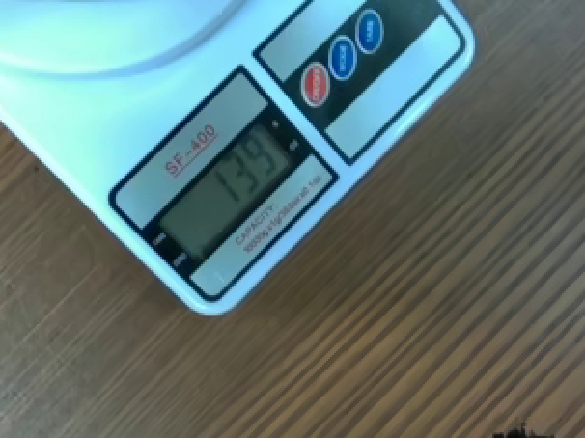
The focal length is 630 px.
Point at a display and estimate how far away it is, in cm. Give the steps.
Pixel: (228, 190)
Endpoints: (178, 241), (276, 143)
Apparent size = sqrt((276 - 178)**2 + (241 - 143)**2) = 139 px
True size ~ 5.0 cm
Distance = focal length * true size / apparent size = 630 * 5.0 / 139 = 22.7 cm
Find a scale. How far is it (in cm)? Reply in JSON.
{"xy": [211, 91], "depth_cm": 22.1}
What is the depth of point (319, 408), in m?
0.255
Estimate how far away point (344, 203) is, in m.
0.253
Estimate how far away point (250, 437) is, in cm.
25.1
